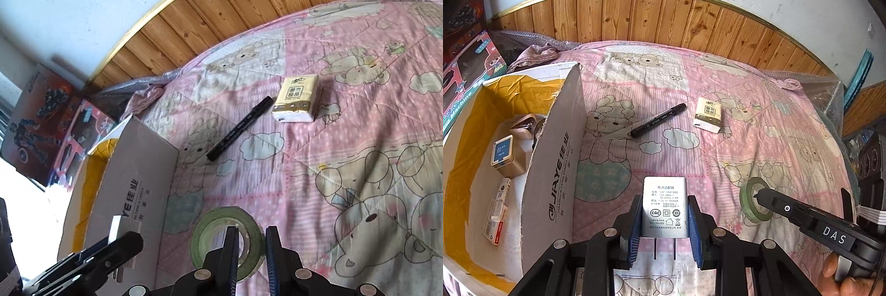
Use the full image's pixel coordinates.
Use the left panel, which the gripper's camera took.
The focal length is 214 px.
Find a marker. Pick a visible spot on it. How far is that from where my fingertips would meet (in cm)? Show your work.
Where the fingertips would meet: pixel (251, 237), depth ≈ 12.9 cm
Marker: pixel (239, 128), depth ≈ 31.8 cm
Forward = object depth − fingertip depth = 31.8 − 12.9 = 18.9 cm
Right of the fingertips ≈ -1.5 cm
Down from the fingertips ≈ -11.1 cm
Straight-line distance = √(forward² + right² + down²) = √(18.9² + (-1.5)² + (-11.1)²) = 22.0 cm
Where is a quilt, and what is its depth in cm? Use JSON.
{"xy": [390, 114], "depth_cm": 20.7}
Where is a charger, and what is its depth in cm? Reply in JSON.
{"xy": [122, 225], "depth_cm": 14.9}
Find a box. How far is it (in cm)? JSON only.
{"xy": [138, 170], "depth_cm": 29.8}
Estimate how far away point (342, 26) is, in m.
0.328
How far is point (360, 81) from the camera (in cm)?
25.0
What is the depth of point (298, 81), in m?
0.275
